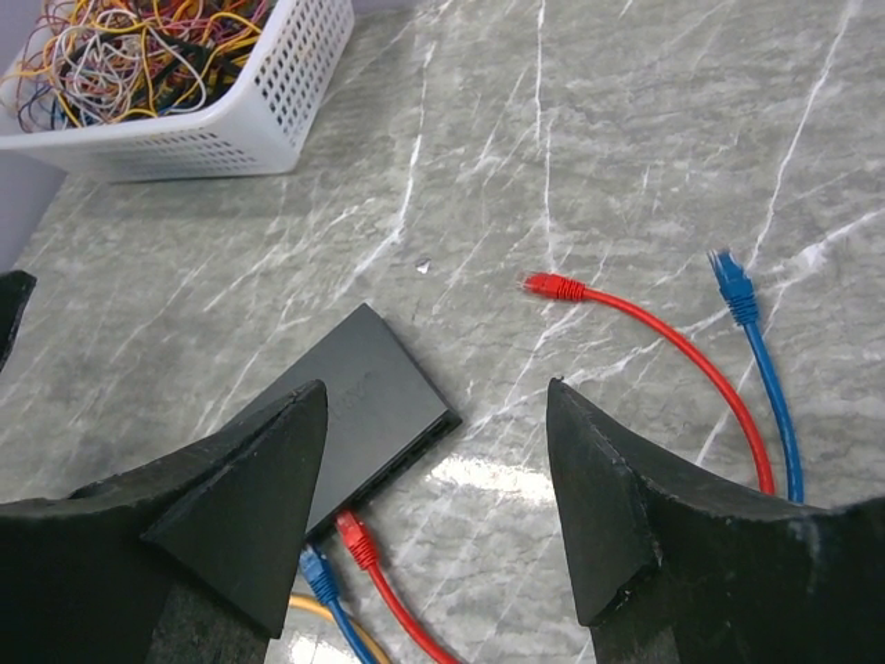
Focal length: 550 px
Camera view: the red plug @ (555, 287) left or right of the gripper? Right
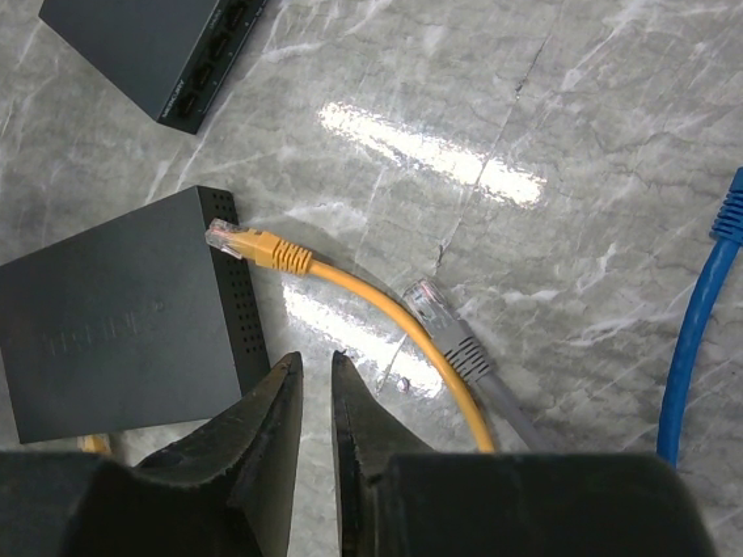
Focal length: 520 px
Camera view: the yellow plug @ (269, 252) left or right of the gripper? Left
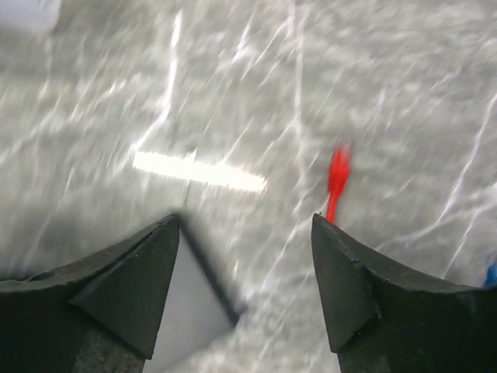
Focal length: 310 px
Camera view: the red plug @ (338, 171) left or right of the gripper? Right
